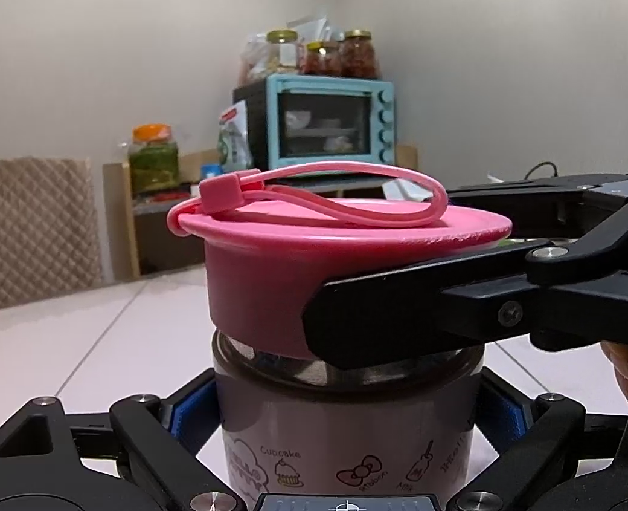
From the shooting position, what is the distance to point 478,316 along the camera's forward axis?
8.2cm

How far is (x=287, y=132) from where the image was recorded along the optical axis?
1193 millimetres

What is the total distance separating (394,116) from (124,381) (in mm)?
1250

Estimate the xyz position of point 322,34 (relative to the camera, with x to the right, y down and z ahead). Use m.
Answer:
(0.018, -0.687, 1.295)

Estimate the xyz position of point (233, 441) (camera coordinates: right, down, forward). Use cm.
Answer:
(-2.1, 4.8, 10.9)

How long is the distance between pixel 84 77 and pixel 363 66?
2.715 ft

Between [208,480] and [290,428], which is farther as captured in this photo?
[290,428]

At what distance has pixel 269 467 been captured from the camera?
0.332 feet

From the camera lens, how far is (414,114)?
1.302 m

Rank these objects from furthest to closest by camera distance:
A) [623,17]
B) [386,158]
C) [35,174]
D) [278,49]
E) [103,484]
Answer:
[386,158], [278,49], [35,174], [623,17], [103,484]

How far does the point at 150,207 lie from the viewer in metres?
0.934

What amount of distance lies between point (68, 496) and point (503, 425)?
0.313 ft

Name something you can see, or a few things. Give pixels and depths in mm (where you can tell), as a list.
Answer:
- white tiled table (43, 336): 389 mm
- teal oven (327, 118): 1271 mm
- padded chair (22, 233): 958 mm
- glass bottle (345, 433)

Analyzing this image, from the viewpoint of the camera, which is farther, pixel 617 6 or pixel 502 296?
pixel 617 6

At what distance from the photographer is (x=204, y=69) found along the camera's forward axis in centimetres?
129.0

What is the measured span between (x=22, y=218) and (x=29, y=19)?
57.8 centimetres

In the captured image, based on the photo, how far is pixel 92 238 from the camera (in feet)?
3.495

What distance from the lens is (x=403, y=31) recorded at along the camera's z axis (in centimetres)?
126.8
